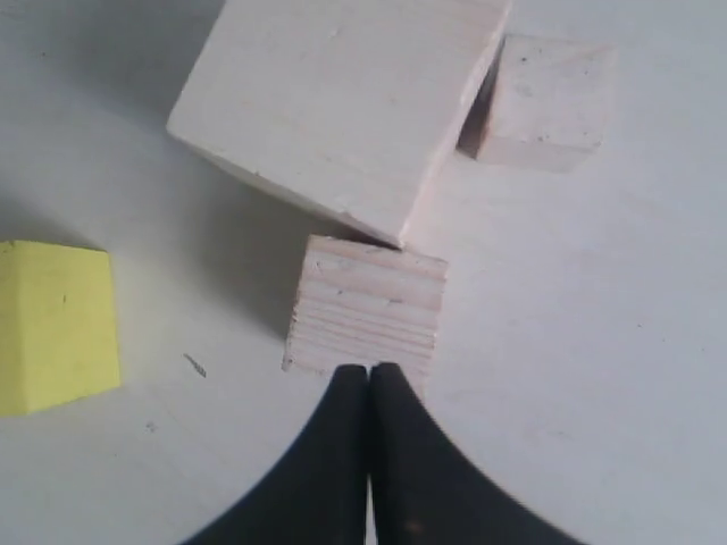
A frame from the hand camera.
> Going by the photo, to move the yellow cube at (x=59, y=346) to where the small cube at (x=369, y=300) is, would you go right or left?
right
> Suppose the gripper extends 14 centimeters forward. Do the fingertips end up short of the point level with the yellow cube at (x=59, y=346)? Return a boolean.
False
